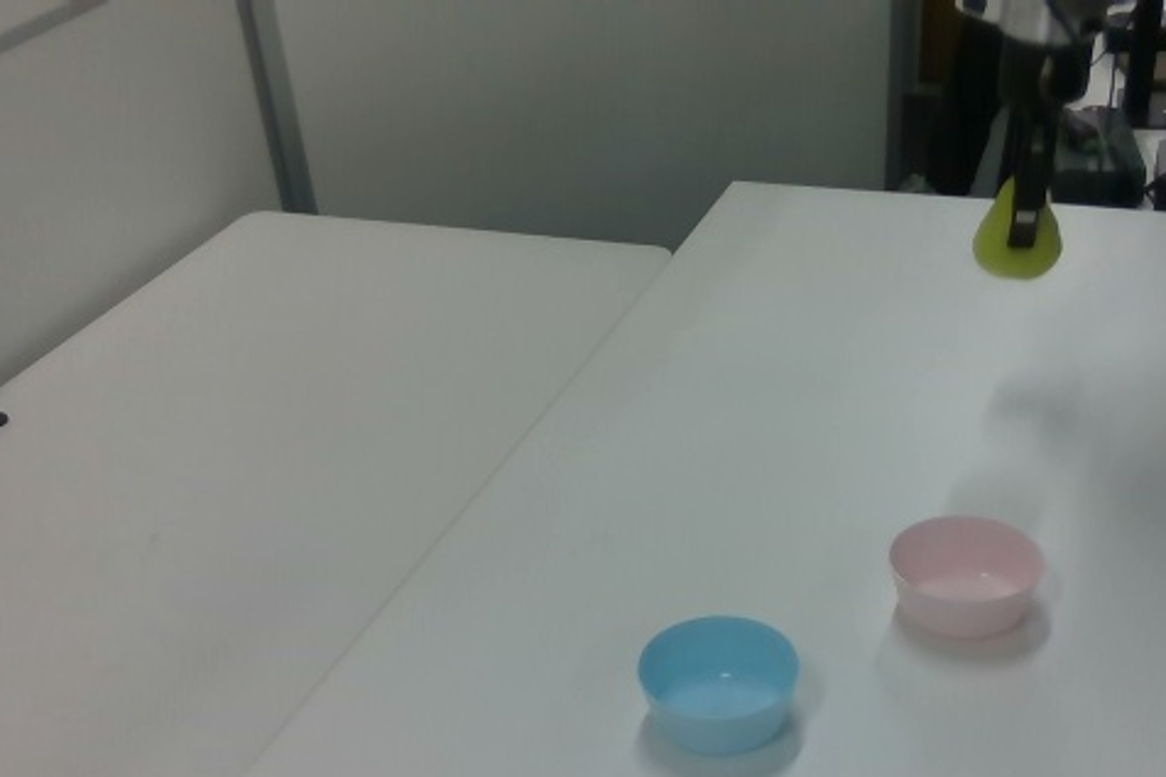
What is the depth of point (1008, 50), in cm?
125.1
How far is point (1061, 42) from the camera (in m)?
1.215
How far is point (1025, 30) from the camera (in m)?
1.218
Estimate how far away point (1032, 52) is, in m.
1.253
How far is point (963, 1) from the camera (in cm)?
127.5
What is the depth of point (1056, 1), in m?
1.095
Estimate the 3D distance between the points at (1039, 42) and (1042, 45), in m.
0.013
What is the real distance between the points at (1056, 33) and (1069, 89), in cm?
5.4
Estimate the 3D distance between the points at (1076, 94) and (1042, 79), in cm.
3.7
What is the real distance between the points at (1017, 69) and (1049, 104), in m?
0.039
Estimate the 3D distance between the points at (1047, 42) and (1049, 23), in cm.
1.6
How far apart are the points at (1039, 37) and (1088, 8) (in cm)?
13.1
